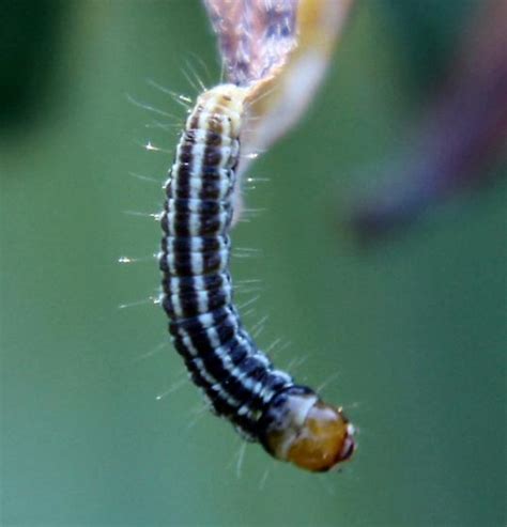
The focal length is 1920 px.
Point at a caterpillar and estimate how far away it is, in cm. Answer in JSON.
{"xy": [214, 298], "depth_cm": 8.9}
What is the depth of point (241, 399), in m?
0.09
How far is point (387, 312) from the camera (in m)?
0.09
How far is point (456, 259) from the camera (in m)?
0.09
